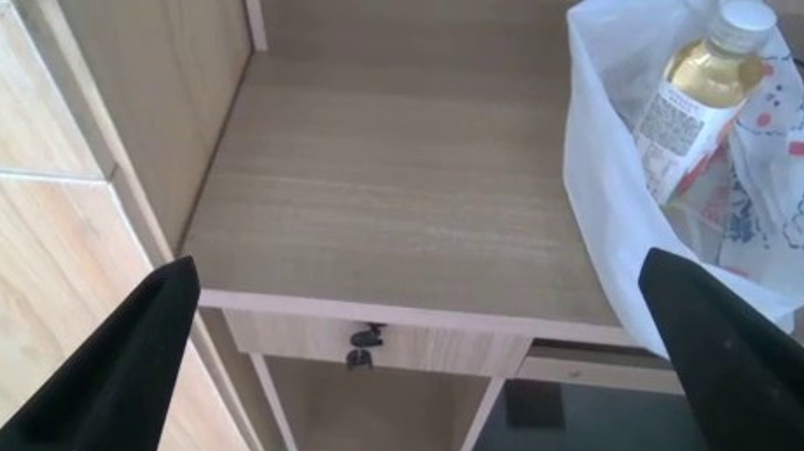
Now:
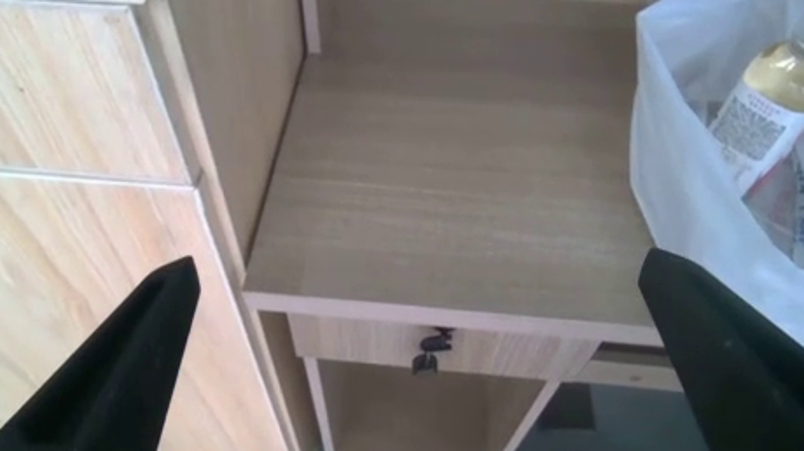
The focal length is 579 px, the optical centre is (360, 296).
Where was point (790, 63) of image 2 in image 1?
[707, 60]
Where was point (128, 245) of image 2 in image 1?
[53, 239]
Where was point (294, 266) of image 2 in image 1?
[223, 261]
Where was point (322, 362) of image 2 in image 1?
[268, 358]
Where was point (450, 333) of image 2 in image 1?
[380, 328]
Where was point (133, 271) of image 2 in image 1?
[64, 266]
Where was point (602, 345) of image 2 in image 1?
[534, 341]
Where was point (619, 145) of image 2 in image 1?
[558, 142]
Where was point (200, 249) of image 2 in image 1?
[123, 242]
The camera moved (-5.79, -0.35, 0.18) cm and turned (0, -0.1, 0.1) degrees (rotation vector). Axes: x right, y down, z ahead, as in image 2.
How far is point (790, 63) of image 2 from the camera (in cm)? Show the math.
Same point in image 1: (707, 60)
Lens distortion: small
Without the rotation = (707, 60) rotated by (0, 0.1, -0.1) degrees = (708, 59)
Shift in x = 708 - 790 = -82 px
Pixels from centre = 708 - 360 = 348 px
Depth = (focal length * move right - pixels from centre * move ahead) / shift = (579 * (-5.79) - 348 * 0.18) / (-82) = (-3352.41 - 62.64) / (-82) = -3415.05 / (-82) = 41.6 cm
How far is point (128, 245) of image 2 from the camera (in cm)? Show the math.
Same point in image 1: (53, 239)
Lens distortion: small
Without the rotation = (53, 239) rotated by (0, 0.1, -0.1) degrees = (54, 240)
Shift in x = 54 - 128 = -74 px
Pixels from centre = 54 - 360 = -306 px
Depth = (focal length * move right - pixels from centre * move ahead) / shift = (579 * (-5.79) - (-306) * 0.18) / (-74) = (-3352.41 - (-55.08)) / (-74) = -3297.33 / (-74) = 44.6 cm
